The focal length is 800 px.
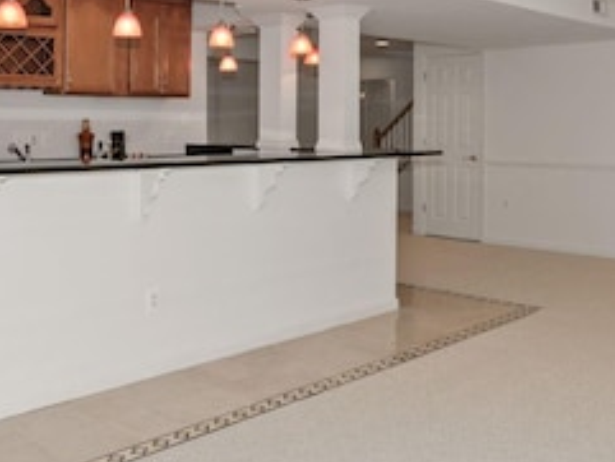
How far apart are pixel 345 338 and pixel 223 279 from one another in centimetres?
92

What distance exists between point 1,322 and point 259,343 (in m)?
1.66

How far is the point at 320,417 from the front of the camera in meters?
3.81

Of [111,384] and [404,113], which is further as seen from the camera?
[404,113]

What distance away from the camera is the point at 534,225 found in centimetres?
880

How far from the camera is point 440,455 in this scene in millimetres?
3390

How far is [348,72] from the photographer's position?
18.5ft

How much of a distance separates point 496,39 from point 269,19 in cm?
284

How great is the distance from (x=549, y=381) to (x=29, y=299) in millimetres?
2679

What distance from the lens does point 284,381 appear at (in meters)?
4.31

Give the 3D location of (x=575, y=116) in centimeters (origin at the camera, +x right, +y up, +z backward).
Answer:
(284, 123, -835)

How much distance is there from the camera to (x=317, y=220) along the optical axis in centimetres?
533

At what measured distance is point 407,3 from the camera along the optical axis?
553cm

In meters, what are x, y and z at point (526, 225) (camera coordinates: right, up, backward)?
(2.42, 0.08, -8.86)

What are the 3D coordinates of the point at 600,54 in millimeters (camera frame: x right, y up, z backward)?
(3028, 1825, -8055)

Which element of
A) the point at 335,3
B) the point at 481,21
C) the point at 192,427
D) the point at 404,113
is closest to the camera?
the point at 192,427

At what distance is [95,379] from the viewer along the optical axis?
417 centimetres

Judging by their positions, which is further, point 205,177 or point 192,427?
point 205,177

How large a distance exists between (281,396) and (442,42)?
5.34 meters

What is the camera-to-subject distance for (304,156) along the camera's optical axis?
5132 mm

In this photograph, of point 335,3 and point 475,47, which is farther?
point 475,47

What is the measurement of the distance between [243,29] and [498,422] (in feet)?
14.5

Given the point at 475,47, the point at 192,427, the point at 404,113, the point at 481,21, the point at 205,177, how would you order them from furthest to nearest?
the point at 404,113 > the point at 475,47 > the point at 481,21 > the point at 205,177 > the point at 192,427
